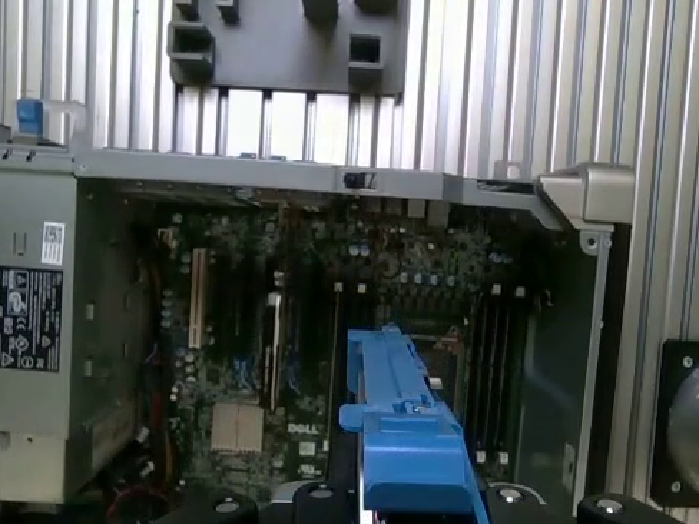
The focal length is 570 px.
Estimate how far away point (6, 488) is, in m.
0.360
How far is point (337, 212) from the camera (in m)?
0.495
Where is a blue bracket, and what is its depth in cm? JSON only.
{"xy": [420, 471], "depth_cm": 10.9}
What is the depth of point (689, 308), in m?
0.528
